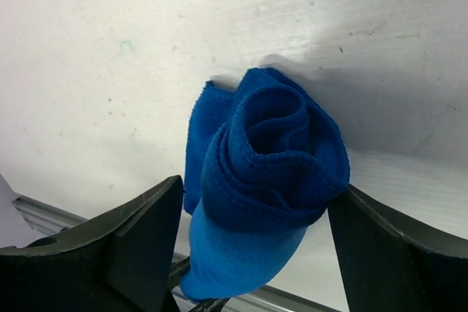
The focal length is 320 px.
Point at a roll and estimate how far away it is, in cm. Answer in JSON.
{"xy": [271, 157], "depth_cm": 11.2}
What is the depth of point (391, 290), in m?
0.080
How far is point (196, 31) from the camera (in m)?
0.180
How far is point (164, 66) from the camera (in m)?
0.208
